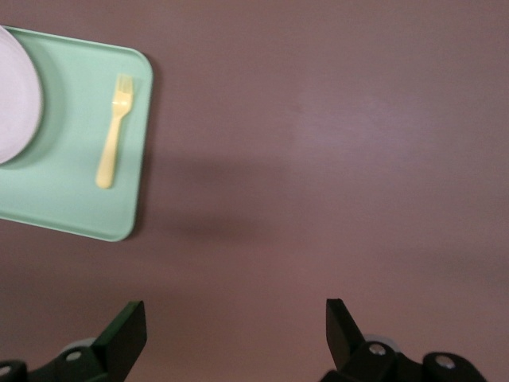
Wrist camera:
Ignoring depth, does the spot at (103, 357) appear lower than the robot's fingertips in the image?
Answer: Yes.
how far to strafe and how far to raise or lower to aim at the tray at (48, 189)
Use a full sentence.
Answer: Depth aside, aligning with the tray needs a move of 11.3 in to the left and 1.2 in up.
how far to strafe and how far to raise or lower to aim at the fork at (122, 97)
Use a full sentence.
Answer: Depth aside, aligning with the fork needs a move of 6.5 in to the left and 6.2 in up.
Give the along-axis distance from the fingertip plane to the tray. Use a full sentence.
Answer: Moving straight along its axis, the tool tip reaches the level of the tray after 11.3 in.
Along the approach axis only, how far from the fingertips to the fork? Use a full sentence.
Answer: Along the gripper's pointing direction, the fork lies ahead of the fingertips by 10.5 in.
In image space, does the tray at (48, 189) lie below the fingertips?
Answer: No.
